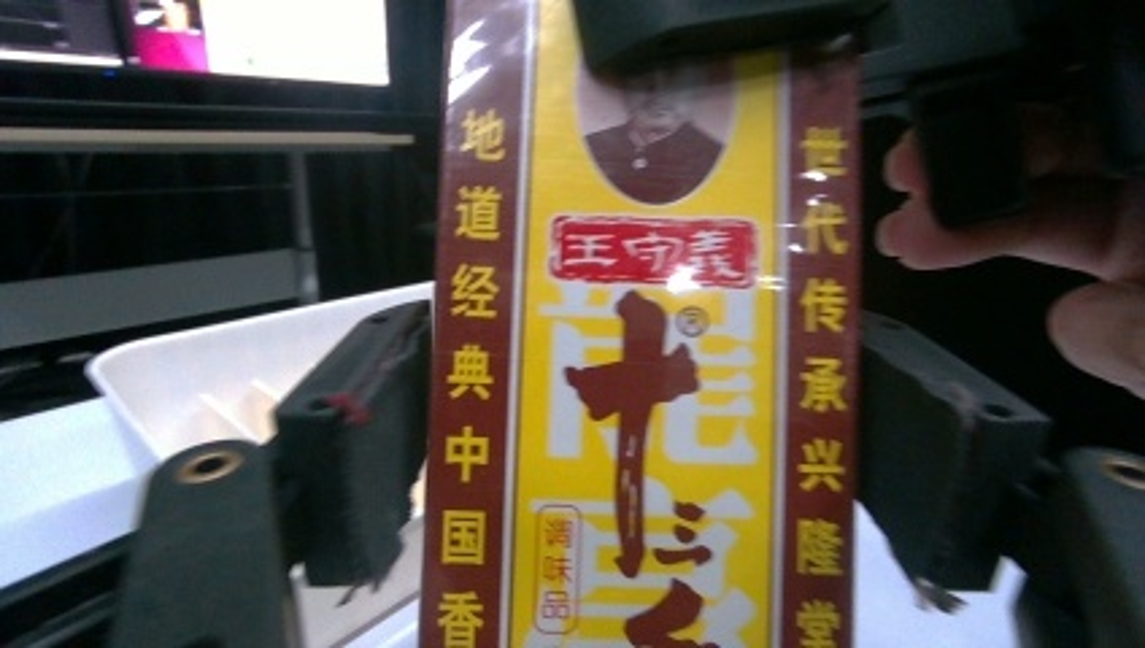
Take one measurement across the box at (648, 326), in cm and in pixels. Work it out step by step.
True size ≈ 5.5 cm
Opposite edges: (439, 322), (855, 331)
Apparent size = √((855 - 439)² + (331 - 322)²) = 416 px
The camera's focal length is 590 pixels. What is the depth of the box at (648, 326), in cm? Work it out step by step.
Depth = focal length × true size / apparent size = 590 × 5.5 / 416 = 7.8 cm
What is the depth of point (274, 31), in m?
1.50
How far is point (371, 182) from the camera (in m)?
2.38
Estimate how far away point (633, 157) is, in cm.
8.0
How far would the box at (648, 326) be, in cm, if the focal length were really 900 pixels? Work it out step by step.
Depth = focal length × true size / apparent size = 900 × 5.5 / 416 = 11.9 cm
